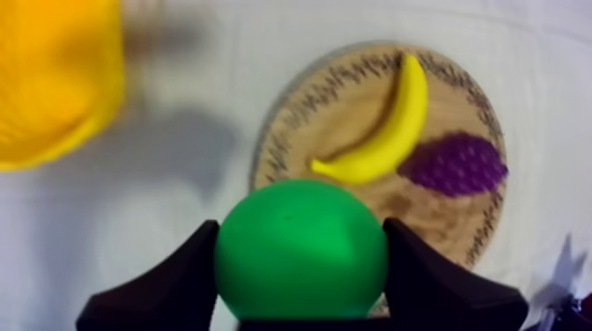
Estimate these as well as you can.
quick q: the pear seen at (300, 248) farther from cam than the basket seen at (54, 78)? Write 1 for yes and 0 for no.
0
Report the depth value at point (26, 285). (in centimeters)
About 31.4 cm.
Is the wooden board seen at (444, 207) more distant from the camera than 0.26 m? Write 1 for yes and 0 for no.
1
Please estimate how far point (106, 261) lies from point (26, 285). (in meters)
About 0.138 m.
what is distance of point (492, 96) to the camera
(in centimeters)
About 38.4 cm.
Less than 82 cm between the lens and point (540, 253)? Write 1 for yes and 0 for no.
1
